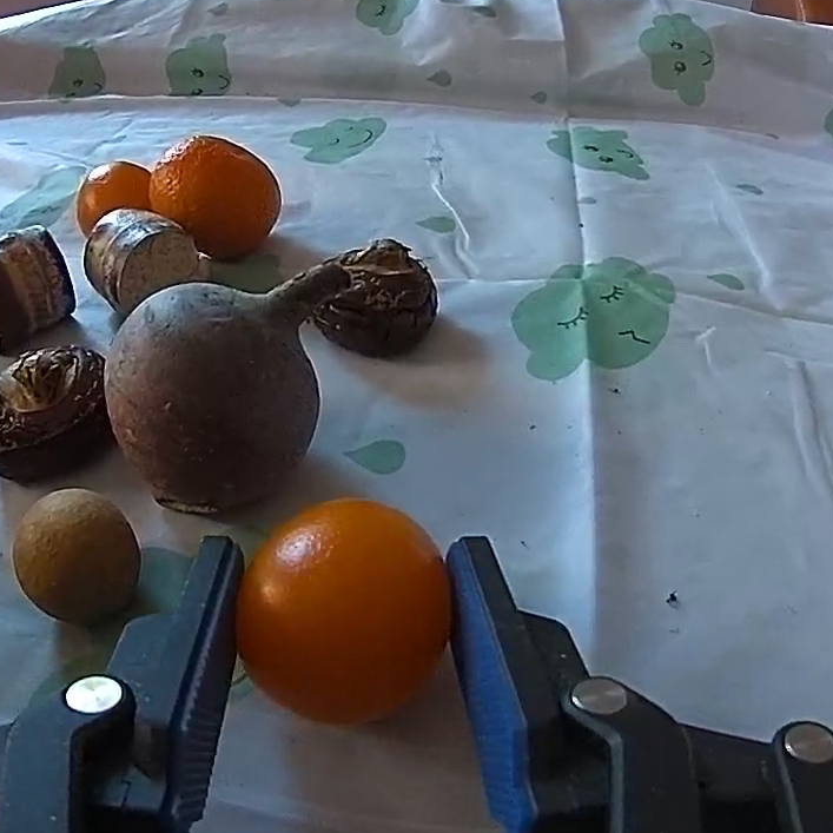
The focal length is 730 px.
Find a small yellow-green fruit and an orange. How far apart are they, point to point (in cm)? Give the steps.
Small yellow-green fruit: pixel (78, 549), depth ≈ 12.6 cm
Orange: pixel (345, 592), depth ≈ 10.3 cm
Offset across the image ≈ 5.0 cm
Depth offset = 12.6 - 10.3 = 2.3 cm
Total distance = √(offset across the image² + depth offset²) = √(5.0² + 2.3²) = 5.5 cm
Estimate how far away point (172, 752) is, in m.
0.07
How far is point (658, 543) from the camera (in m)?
0.14
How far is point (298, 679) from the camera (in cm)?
10.2
